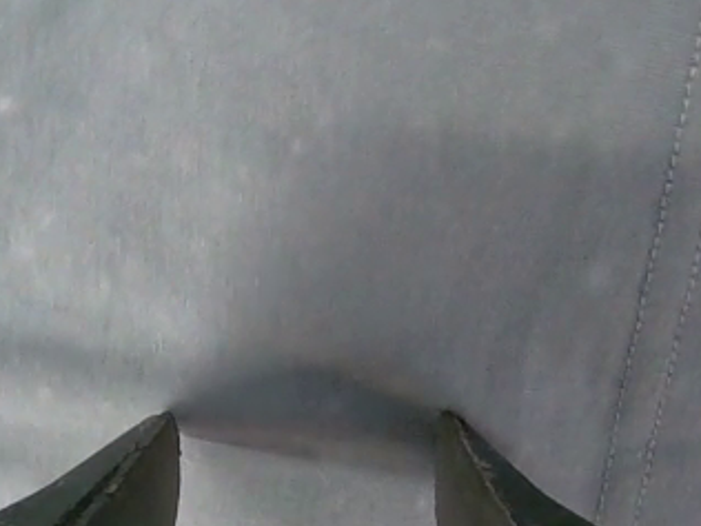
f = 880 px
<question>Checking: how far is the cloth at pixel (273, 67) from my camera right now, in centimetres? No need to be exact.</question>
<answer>13</answer>
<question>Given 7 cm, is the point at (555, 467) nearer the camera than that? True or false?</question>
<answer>False</answer>
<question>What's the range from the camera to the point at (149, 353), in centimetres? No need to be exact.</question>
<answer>15</answer>
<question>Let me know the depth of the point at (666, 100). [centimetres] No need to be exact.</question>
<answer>12</answer>
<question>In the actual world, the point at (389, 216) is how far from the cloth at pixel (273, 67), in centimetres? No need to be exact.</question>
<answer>3</answer>
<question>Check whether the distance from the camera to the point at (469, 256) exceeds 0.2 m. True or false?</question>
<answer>False</answer>
